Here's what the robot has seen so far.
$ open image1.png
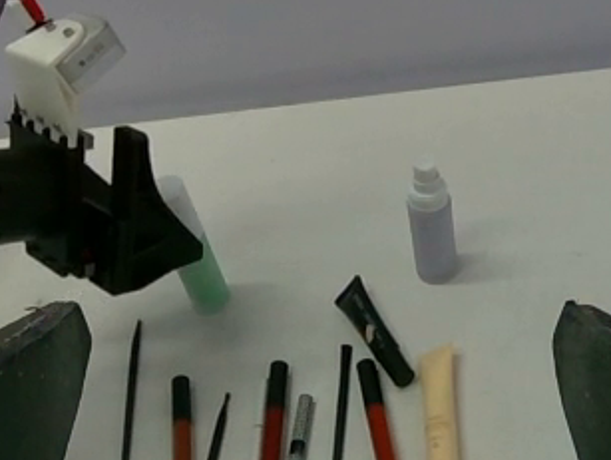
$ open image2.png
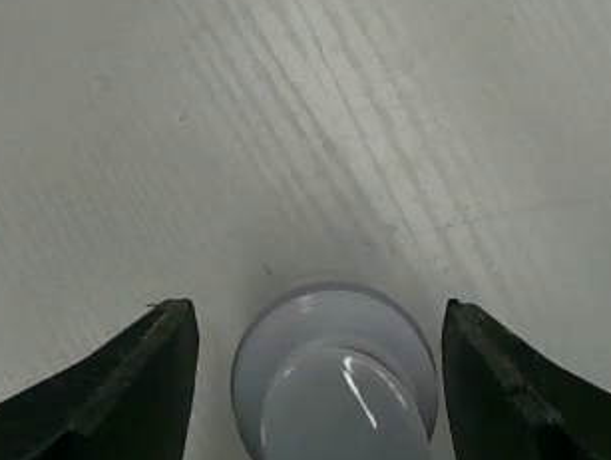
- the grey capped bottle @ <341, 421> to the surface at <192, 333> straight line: 3.8 cm
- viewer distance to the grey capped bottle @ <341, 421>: 12.8 cm
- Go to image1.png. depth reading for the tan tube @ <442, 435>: 47.3 cm
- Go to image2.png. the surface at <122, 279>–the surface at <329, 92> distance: 6.6 cm
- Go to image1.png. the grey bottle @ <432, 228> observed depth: 54.4 cm
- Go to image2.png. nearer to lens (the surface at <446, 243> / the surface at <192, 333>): the surface at <192, 333>
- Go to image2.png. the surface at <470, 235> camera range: 18.4 cm
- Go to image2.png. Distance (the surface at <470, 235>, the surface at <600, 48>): 5.4 cm
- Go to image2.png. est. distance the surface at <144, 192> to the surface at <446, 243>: 7.2 cm
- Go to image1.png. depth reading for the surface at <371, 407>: 50.4 cm
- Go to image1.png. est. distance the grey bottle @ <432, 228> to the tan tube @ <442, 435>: 14.3 cm
